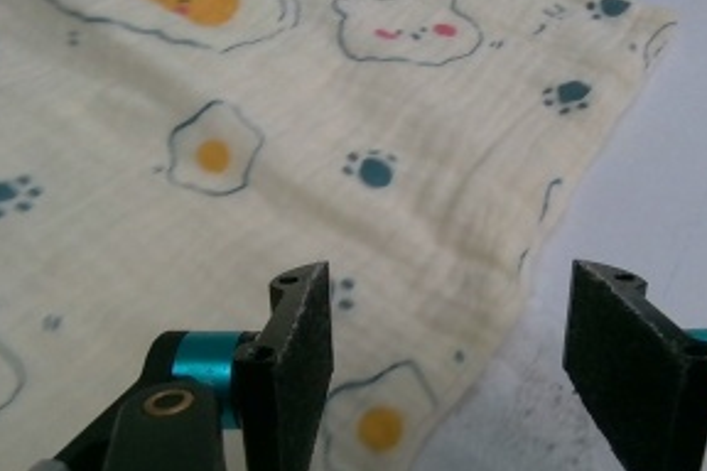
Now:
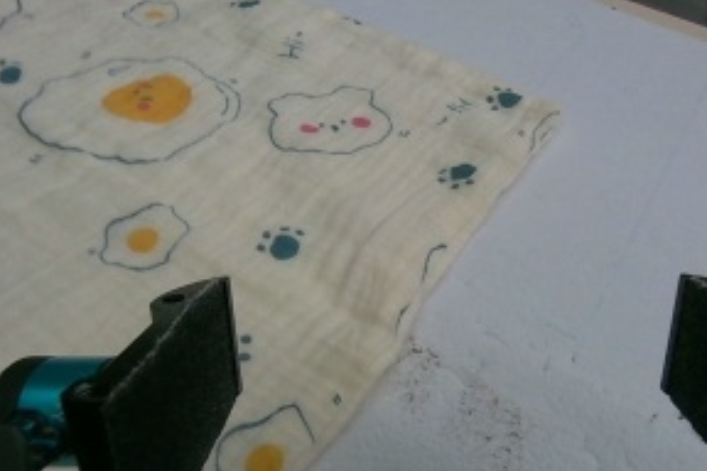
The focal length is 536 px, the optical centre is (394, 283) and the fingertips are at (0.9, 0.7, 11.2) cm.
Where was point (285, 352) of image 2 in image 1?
[393, 301]
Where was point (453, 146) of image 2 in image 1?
[555, 60]
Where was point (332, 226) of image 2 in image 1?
[430, 152]
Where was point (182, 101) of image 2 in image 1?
[229, 3]
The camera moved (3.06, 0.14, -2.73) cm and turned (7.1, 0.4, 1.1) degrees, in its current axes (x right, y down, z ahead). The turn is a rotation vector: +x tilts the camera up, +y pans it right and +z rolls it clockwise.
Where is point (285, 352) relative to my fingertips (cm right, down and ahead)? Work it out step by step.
Match in image 1: (393, 301)
Lens distortion: small
With the camera's turn undone = (393, 301) rotated by (-7.1, -0.4, -1.1) degrees = (390, 368)
Shift in x = 390 - 285 = 105 px
Pixels from centre = 390 - 394 = -4 px
Depth = (focal length · move right - pixels from centre · move ahead) / shift = (536 · 3.06 - (-4) · (-2.73)) / 105 = (1640.16 - 10.92) / 105 = 1629.24 / 105 = 15.5 cm
Right of the camera = (x - centre x) · depth / focal length = (285 - 394) · 15.5 / 536 = -3.2 cm
Down from the camera = (y - centre y) · depth / focal length = (352 - 283) · 15.5 / 536 = 2.0 cm
From the fingertips = (right, down, depth) - fingertips = (-3.2, 2.0, 15.5) - (0.9, 0.7, 11.2) = (-4.1, 1.3, 4.3) cm
If I closed now, would that point be between the fingertips? no
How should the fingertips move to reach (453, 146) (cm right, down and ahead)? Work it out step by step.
Match in image 1: (555, 60)
Lens distortion: small
With the camera's turn undone = (555, 60) rotated by (-7.1, -0.4, -1.1) degrees = (541, 132)
Shift in x = 541 - 453 = 88 px
Pixels from centre = 541 - 394 = 147 px
Depth = (focal length · move right - pixels from centre · move ahead) / shift = (536 · 3.06 - 147 · (-2.73)) / 88 = (1640.16 - (-401.31)) / 88 = 2041.47 / 88 = 23.2 cm
Right of the camera = (x - centre x) · depth / focal length = (453 - 394) · 23.2 / 536 = 2.6 cm
Down from the camera = (y - centre y) · depth / focal length = (146 - 283) · 23.2 / 536 = -5.9 cm
From the fingertips = (right, down, depth) - fingertips = (2.6, -5.9, 23.2) - (0.9, 0.7, 11.2) = (1.7, -6.6, 12.0) cm
If I closed now, would that point be between the fingertips? no
